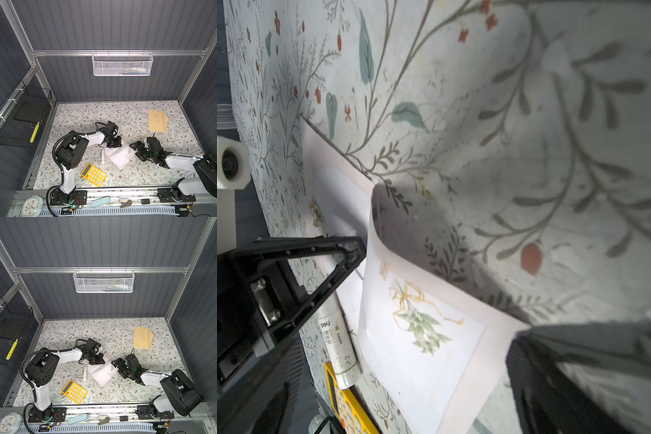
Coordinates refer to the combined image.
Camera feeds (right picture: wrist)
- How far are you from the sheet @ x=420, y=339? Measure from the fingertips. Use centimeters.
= 5.3
